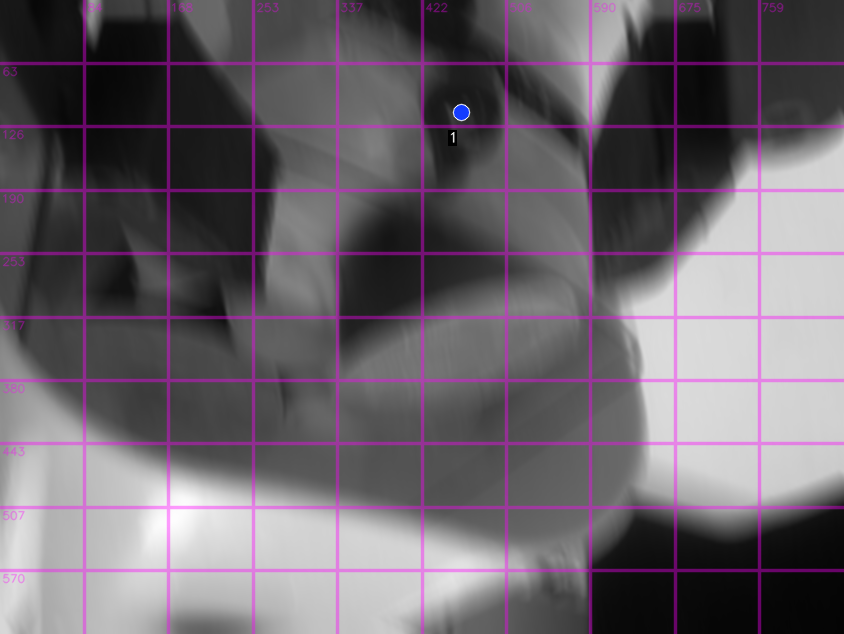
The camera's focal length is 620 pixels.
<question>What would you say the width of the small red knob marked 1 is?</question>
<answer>1.3 cm</answer>
